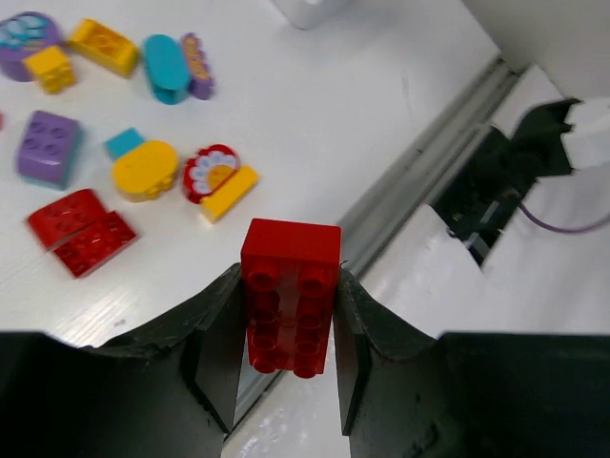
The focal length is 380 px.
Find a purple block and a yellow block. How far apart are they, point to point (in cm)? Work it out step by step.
Purple block: at (49, 145), depth ≈ 31.4 cm
Yellow block: at (104, 46), depth ≈ 37.2 cm
Gap across the image ≈ 11.4 cm
Depth gap = 37.2 - 31.4 = 5.8 cm
Straight-line distance = sqrt(gap across the image^2 + depth gap^2) = sqrt(11.4^2 + 5.8^2) = 12.8 cm
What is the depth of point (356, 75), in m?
0.510
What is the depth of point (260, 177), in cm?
42.5
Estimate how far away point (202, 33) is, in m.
0.436
